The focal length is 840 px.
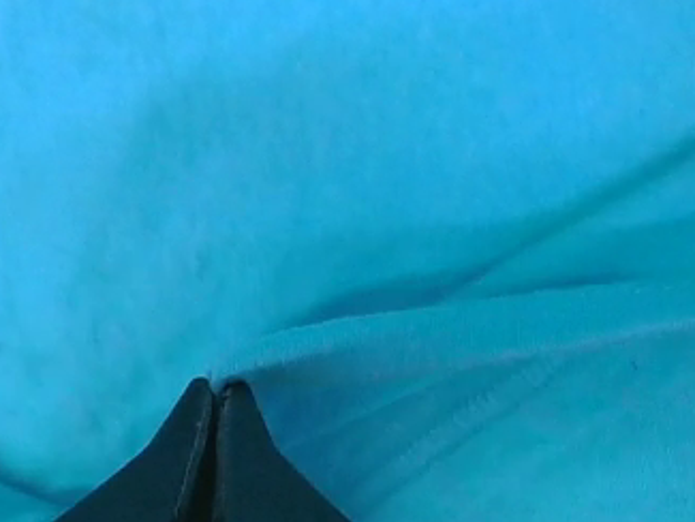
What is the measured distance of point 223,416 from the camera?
0.411ft

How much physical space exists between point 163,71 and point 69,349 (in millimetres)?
64

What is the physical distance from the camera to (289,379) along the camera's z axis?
0.164 metres

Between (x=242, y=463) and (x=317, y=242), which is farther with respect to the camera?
(x=317, y=242)

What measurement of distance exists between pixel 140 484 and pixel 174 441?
1.6 cm

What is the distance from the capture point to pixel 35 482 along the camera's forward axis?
0.188m

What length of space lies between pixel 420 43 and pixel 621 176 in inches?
1.70

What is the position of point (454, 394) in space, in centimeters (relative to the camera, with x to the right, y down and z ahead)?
(2.0, 2.6, 16.4)

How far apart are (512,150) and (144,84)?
7.3cm

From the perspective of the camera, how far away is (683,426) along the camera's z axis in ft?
0.522

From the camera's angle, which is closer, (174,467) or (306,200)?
(174,467)

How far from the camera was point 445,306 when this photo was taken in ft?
0.526

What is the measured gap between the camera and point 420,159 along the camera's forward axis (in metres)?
0.161

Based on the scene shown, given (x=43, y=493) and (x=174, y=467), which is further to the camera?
(x=43, y=493)

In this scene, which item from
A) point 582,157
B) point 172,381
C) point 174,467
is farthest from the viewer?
point 172,381

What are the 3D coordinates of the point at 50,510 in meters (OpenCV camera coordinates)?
(-0.069, 0.058, 0.187)

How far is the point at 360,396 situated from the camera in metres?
0.165

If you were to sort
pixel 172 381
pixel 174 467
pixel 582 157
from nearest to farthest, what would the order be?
1. pixel 174 467
2. pixel 582 157
3. pixel 172 381

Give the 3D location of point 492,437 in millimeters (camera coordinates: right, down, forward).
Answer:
(28, 34, 166)

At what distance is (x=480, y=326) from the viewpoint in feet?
0.518

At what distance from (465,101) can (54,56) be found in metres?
0.083

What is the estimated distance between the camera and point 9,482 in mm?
189

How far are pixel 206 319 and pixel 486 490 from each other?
66 mm
